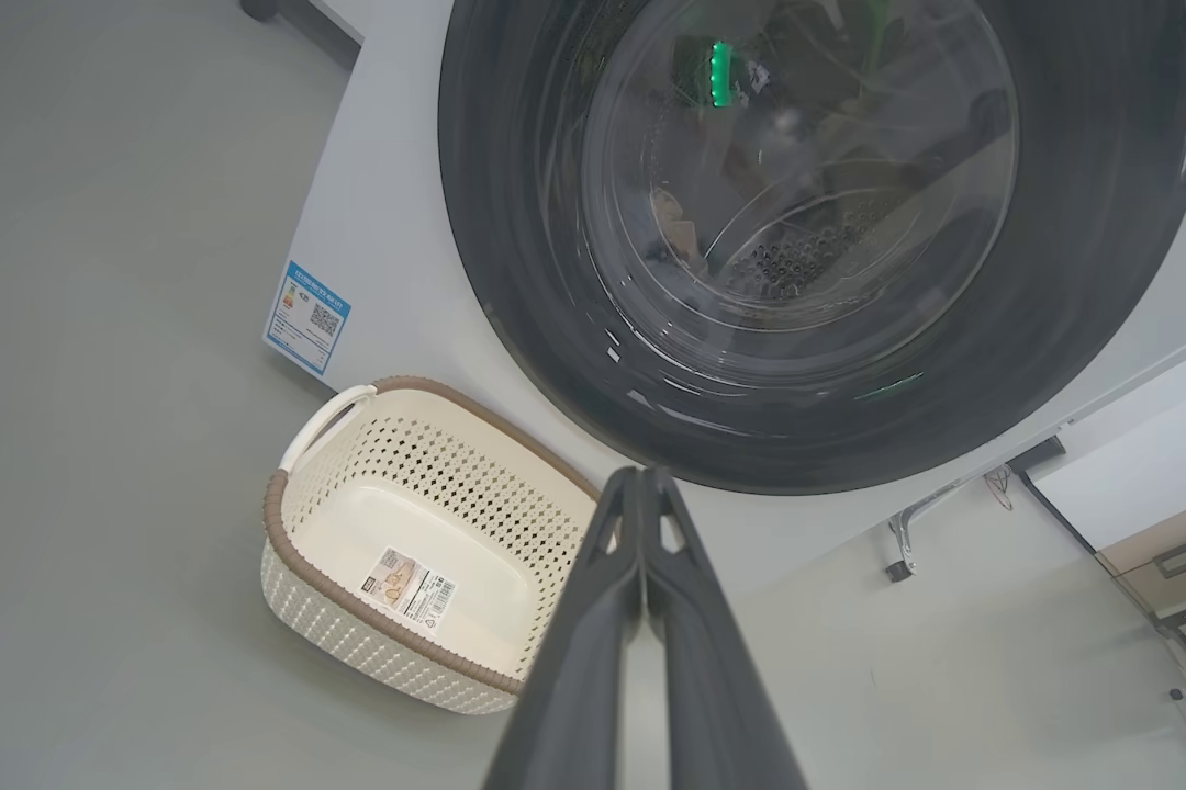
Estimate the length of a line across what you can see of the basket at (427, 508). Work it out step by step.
Real size ≈ 24.7 cm
Endpoints: (360, 670), (472, 402)
Size in the image = √((472 - 360)² + (670 - 402)²) = 290 px
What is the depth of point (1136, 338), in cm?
38.0
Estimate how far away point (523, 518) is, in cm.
58.5
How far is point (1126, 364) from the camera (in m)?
0.394
